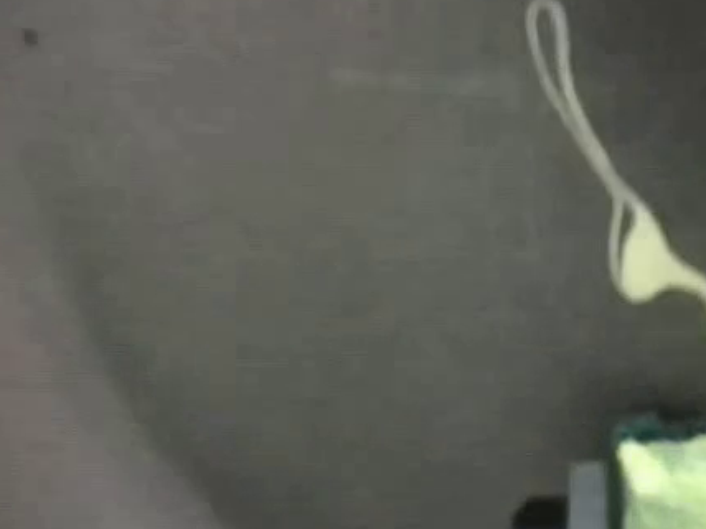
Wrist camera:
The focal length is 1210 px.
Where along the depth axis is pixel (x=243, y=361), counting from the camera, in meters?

approximately 0.175 m

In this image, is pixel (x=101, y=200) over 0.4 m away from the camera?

no

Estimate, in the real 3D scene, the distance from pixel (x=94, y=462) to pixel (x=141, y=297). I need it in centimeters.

approximately 3.2 cm

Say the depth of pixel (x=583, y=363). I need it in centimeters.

approximately 16.2 cm

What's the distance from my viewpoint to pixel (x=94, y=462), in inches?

approximately 7.5 in

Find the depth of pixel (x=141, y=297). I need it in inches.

approximately 6.8 in

